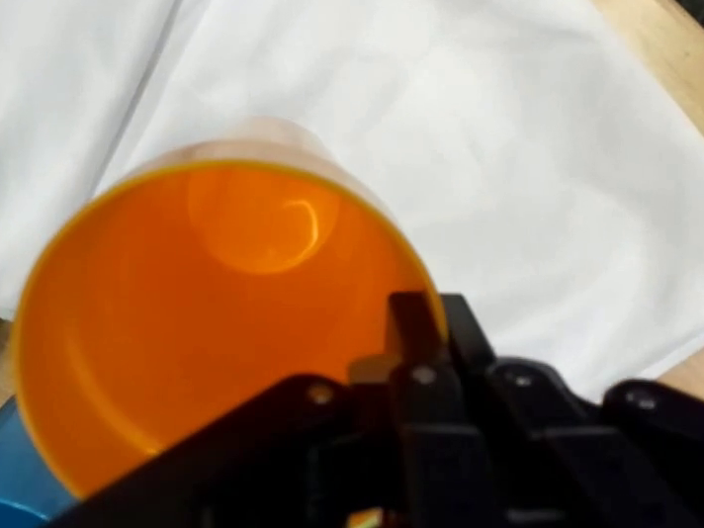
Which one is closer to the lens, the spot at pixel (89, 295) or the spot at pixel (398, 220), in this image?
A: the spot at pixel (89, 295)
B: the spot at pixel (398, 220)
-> A
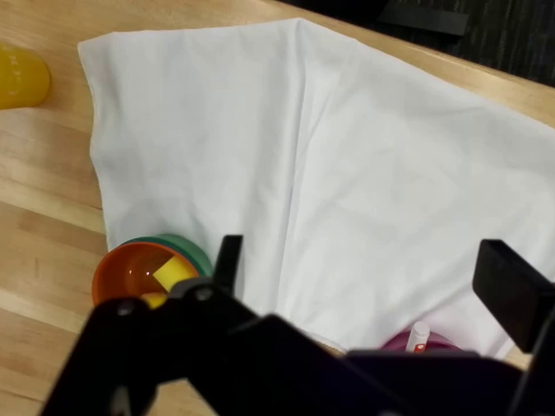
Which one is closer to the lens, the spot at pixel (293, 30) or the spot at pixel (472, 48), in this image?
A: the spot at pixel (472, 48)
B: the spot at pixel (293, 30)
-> B
